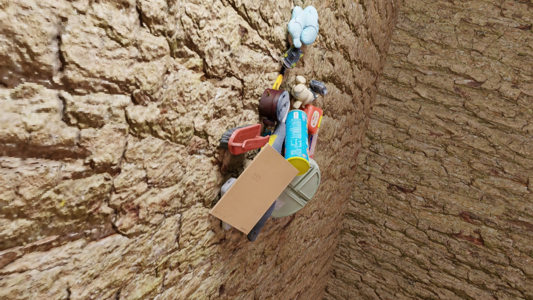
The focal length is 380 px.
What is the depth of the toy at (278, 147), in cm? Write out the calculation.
Edges: (283, 122), (255, 240)
Real span across the line of sight ≈ 32.6 cm
Span in pixels = √((283 − 255)² + (240 − 122)²) = 121 px
Depth = focal length × real span ÷ span in pixels = 380 × 32.6 ÷ 121 = 102.4 cm
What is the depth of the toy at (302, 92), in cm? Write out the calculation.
Edges: (298, 75), (298, 108)
Real span across the line of sight ≈ 10.2 cm
Span in pixels = 108 − 75 = 33 px
Depth = focal length × real span ÷ span in pixels = 380 × 10.2 ÷ 33 = 117.5 cm
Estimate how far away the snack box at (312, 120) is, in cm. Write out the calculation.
Edges: (311, 104), (311, 134)
Real span across the line of sight ≈ 9.8 cm
Span in pixels = 134 − 104 = 30 px
Depth = focal length × real span ÷ span in pixels = 380 × 9.8 ÷ 30 = 124.1 cm
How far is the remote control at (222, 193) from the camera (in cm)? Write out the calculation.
Edges: (230, 177), (225, 230)
Real span across the line of sight ≈ 13.1 cm
Span in pixels = √((230 − 225)² + (230 − 177)²) = 53 px
Depth = focal length × real span ÷ span in pixels = 380 × 13.1 ÷ 53 = 93.9 cm
